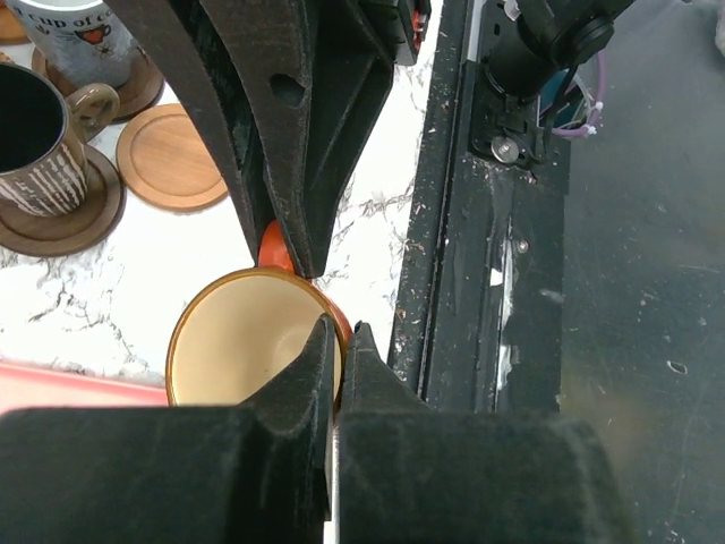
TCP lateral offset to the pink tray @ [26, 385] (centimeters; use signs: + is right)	-20
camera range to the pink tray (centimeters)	27
